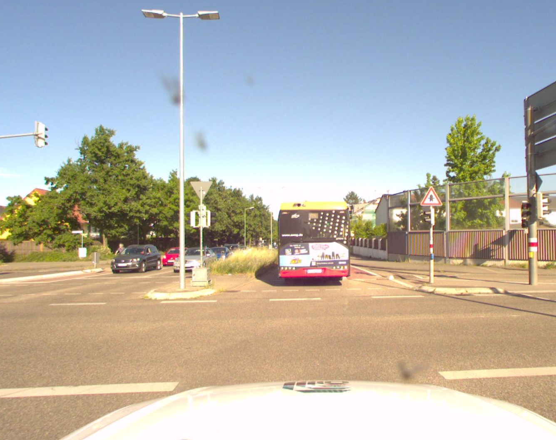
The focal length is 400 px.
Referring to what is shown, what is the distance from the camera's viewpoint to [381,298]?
1101 cm

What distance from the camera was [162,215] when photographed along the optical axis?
52925 mm

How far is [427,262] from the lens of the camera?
2808 cm

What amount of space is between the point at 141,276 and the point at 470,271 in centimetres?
1846

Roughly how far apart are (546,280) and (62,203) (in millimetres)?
39212

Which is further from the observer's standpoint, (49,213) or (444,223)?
(49,213)

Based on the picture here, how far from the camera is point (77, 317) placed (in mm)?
9502

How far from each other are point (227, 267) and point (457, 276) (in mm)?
11530

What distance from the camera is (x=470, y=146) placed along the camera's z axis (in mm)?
26762

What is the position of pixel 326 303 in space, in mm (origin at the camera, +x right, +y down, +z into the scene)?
(1315, 2138, 10339)

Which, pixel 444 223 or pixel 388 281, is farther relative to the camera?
pixel 444 223

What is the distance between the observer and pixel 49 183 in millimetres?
39898

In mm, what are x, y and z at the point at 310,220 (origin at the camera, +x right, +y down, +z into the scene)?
(1178, 16, 13838)

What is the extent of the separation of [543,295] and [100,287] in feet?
52.2

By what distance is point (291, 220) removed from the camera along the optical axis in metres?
13.9

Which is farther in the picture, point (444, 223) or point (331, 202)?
point (444, 223)

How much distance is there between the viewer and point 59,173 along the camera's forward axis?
41.5 meters

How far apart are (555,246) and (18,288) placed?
26526 mm

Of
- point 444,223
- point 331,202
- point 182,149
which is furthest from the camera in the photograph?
point 444,223

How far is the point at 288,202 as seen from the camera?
1407cm

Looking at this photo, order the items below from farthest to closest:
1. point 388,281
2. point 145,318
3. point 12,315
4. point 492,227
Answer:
point 492,227 → point 388,281 → point 12,315 → point 145,318

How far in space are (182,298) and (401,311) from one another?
643cm

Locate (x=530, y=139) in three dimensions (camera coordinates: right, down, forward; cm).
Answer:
(895, -278, 1359)
